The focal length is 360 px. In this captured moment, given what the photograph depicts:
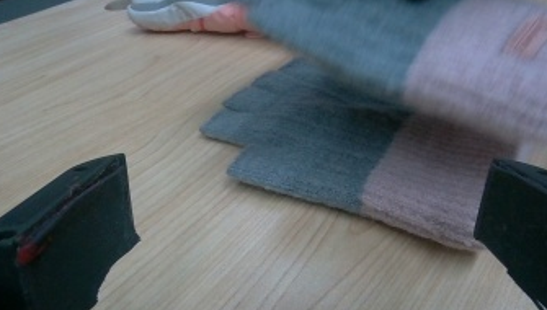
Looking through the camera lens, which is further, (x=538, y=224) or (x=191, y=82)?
(x=191, y=82)

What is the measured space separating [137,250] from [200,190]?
0.041 m

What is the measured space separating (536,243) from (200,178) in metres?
0.143

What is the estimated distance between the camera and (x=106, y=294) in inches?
5.41

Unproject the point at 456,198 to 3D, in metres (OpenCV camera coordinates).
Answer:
(0.074, 0.017, 0.143)

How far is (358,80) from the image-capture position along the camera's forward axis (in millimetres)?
131

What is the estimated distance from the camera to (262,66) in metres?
0.271

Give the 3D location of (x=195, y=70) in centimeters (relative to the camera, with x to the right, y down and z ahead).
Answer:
(-6.1, -6.5, 27.5)

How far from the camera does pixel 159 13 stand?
12.65 inches

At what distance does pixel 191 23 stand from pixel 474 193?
0.269m

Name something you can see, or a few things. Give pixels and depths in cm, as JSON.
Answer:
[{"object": "flat grey-and-pink glove", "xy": [350, 157], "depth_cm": 16.9}]

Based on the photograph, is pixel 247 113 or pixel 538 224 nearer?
pixel 538 224

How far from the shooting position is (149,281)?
5.53 inches

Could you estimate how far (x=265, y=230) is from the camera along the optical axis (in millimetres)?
154

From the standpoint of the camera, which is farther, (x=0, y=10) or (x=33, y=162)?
(x=0, y=10)

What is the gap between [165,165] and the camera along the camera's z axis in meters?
0.193

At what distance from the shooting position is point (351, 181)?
0.513ft

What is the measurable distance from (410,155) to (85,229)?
0.139m
